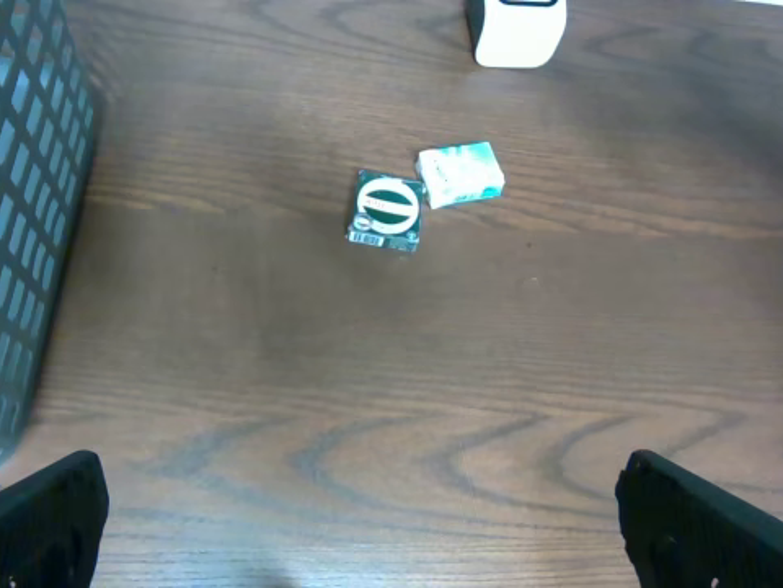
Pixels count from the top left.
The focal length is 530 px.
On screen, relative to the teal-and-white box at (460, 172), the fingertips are lower.
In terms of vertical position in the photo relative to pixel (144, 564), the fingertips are further up.
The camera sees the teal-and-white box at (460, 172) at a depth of 49.3 centimeters.
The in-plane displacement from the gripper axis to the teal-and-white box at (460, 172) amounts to 9.4 centimeters right and 4.2 centimeters down.
